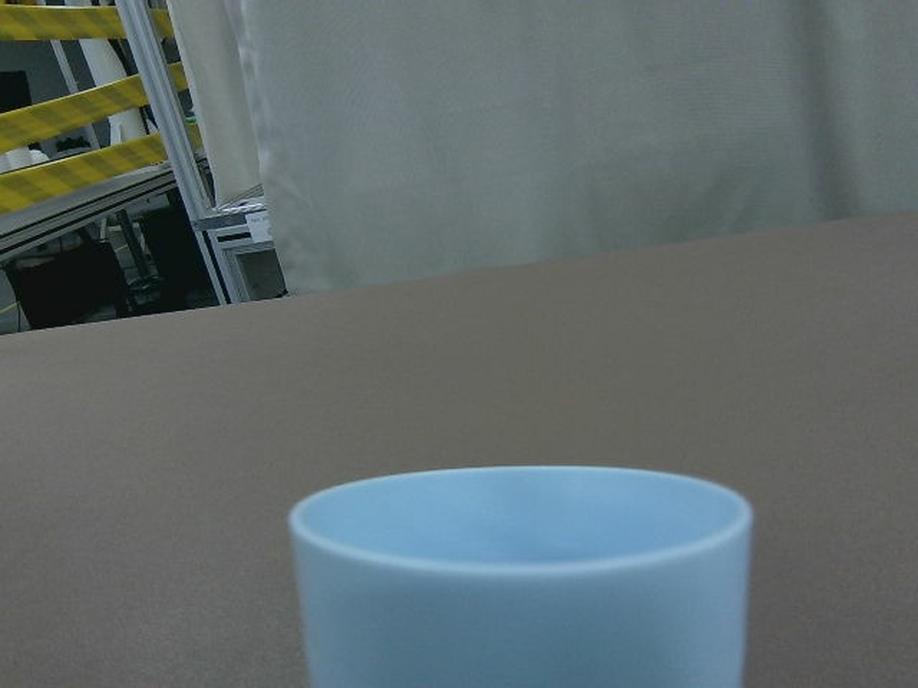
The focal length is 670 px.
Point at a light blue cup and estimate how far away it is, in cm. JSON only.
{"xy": [540, 576], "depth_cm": 14.0}
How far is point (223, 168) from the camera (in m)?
1.256
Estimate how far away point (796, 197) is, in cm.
98.5
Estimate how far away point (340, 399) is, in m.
0.349
